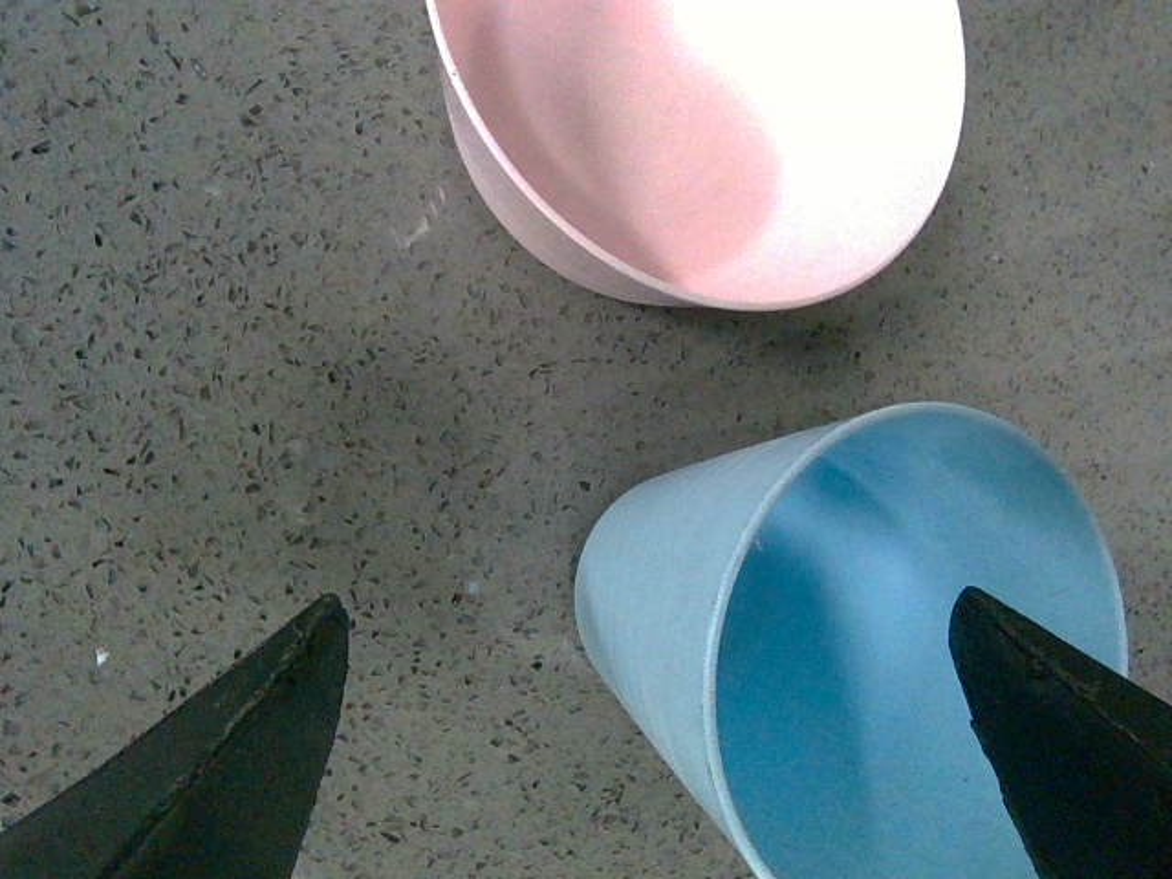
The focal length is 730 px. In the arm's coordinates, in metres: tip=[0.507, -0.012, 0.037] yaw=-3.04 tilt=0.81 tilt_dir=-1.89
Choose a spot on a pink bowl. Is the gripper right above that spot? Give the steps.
Pink bowl: pixel (729, 154)
Where the gripper would land: (643, 611)
Offset right in the image ≈ 0.052 m
Offset up in the image ≈ 0.114 m
Image right, in the arm's axes = (cos(yaw), sin(yaw)) = (cos(-3.04), sin(-3.04)) = (-0.995, -0.101)
Image up, in the arm's axes = (-sin(yaw), cos(yaw)) = (0.101, -0.995)
Move = offset right × image right + offset up × image up = 0.052 × (-0.995, -0.101) + 0.114 × (0.101, -0.995) = (-0.040, -0.119) m
New position = tip + move = (0.507, -0.012) + (-0.040, -0.119) = (0.467, -0.131) m
Distance to move = √((-0.040)² + (-0.119)²) = 0.126 m
Lined up (within 0.02 m)? 0.126 ≥ 0.02, so no
